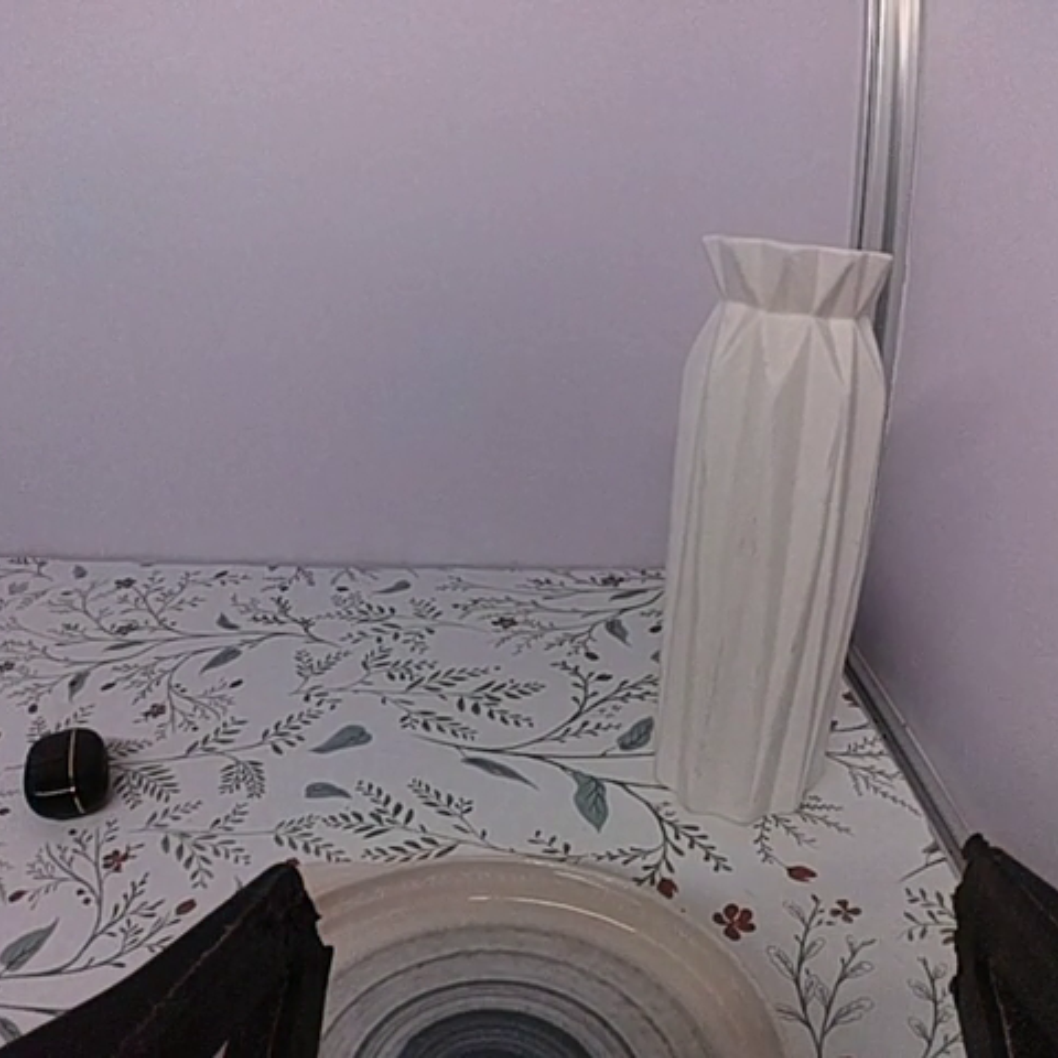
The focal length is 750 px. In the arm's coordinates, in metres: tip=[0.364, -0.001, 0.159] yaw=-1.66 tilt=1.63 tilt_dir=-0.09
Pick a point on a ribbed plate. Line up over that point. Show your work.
Ribbed plate: pixel (514, 959)
Going straight down, the gripper lands: below the image
Gap right in the image ≈ -0.036 m
Gap up in the image ≈ 0.090 m
Image right, in the arm's axes = (cos(yaw), sin(yaw)) = (cos(-1.66), sin(-1.66)) = (-0.089, -0.996)
Image up, in the arm's axes = (-sin(yaw), cos(yaw)) = (0.996, -0.089)
Move = gap right · image right + gap up · image up = -0.036 · (-0.089, -0.996) + 0.090 · (0.996, -0.089) = (0.093, 0.028) m
Target = tip + move = (0.364, -0.001) + (0.093, 0.028) = (0.457, 0.027) m
Length of the move = √(0.093² + 0.028²) = 0.097 m
Lined up before the move (within 0.02 m)? 0.097 ≥ 0.02, so no
